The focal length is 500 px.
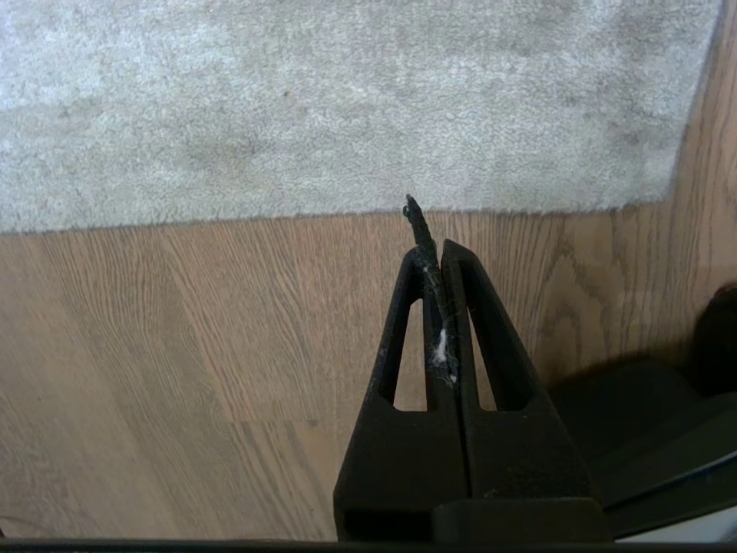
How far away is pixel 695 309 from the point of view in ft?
1.651

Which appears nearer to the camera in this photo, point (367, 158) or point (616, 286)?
point (367, 158)

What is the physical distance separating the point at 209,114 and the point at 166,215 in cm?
10.9

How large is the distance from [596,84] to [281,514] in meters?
0.679

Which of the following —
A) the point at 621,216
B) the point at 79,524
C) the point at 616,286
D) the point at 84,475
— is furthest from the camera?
the point at 79,524

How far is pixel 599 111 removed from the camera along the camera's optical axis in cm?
38.6

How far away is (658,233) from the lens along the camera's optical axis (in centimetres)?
46.1

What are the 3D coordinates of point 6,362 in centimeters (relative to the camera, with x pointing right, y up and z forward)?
(-42.4, -10.2, 61.0)

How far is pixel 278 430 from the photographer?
2.078 ft

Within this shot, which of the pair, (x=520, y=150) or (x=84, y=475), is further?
(x=84, y=475)

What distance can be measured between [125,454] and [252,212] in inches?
16.71

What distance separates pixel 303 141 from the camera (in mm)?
426

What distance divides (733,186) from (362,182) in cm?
33.3

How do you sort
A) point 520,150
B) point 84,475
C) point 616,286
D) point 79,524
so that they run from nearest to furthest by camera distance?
point 520,150, point 616,286, point 84,475, point 79,524

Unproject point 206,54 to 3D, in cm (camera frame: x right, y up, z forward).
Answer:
(-12.3, 17.0, 39.5)

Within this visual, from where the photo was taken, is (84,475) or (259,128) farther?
(84,475)

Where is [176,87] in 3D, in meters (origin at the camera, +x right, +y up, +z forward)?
(-0.151, 0.150, 0.409)

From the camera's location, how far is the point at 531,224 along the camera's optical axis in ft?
1.526

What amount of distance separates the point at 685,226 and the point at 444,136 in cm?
24.9

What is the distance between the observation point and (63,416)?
650mm

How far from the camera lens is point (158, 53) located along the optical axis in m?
0.397

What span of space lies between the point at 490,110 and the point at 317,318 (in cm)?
26.9

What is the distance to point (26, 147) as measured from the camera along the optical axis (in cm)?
44.9
